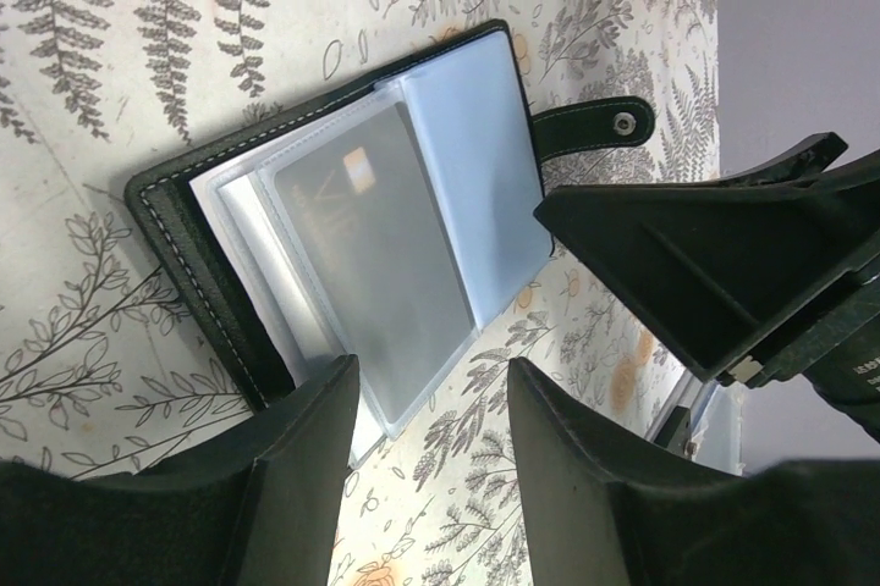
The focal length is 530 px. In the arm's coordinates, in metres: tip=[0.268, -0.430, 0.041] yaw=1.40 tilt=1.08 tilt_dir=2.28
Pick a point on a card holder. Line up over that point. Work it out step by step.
Card holder: pixel (346, 237)
Spot straight below the gripper: (376, 352)
Offset right in the picture ≈ -0.012 m
Offset up in the picture ≈ 0.035 m
Picture right, in the arm's axes = (cos(yaw), sin(yaw)) = (cos(1.40), sin(1.40)) = (0.170, 0.985)
Picture up, in the arm's axes = (-sin(yaw), cos(yaw)) = (-0.985, 0.170)
Move = offset right × picture right + offset up × picture up = -0.012 × (0.170, 0.985) + 0.035 × (-0.985, 0.170) = (-0.037, -0.006) m
New position = tip + move = (0.268, -0.430) + (-0.037, -0.006) = (0.231, -0.436) m
Distance to move = √((-0.037)² + (-0.006)²) = 0.037 m
Lined up before moving (within 0.02 m)? 0.037 ≥ 0.02, so no
